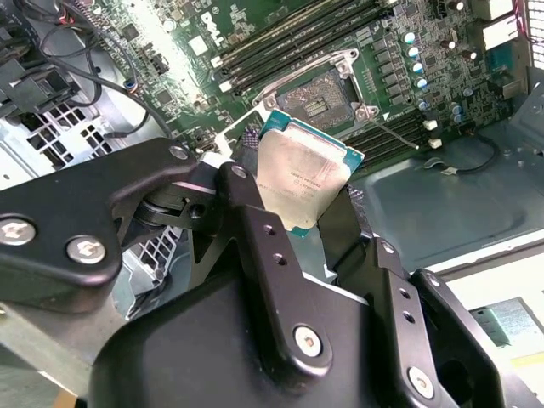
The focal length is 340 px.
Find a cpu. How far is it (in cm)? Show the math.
Location: (299, 178)
Edges: (258, 155), (335, 197)
Span in pixels = sqrt((335 - 258)^2 + (197 - 155)^2) = 88 px
True span: about 3.7 cm
Depth = focal length * true span / span in pixels = 340 * 3.7 / 88 = 14.3 cm
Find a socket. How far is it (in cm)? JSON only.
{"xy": [319, 100], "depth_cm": 31.0}
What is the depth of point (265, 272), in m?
0.073
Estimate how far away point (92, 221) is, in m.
0.069
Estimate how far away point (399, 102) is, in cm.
30.5
